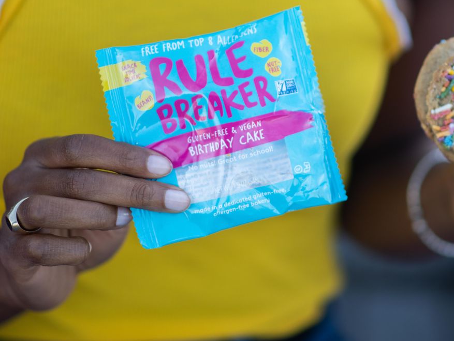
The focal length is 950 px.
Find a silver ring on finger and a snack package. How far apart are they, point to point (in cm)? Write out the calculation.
Silver ring on finger: pixel (15, 222), depth ≈ 45.7 cm
Snack package: pixel (225, 123), depth ≈ 47.3 cm
Offset in the image plane ≈ 11.0 cm
Depth offset = 47.3 - 45.7 = 1.6 cm
Distance = sqrt(offset in the image plane^2 + depth offset^2) = sqrt(11.0^2 + 1.6^2) = 11.1 cm
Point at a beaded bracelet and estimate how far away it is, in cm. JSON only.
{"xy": [420, 218], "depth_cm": 64.3}
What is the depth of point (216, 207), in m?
0.472
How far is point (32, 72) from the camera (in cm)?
51.8
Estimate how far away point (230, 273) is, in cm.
60.5
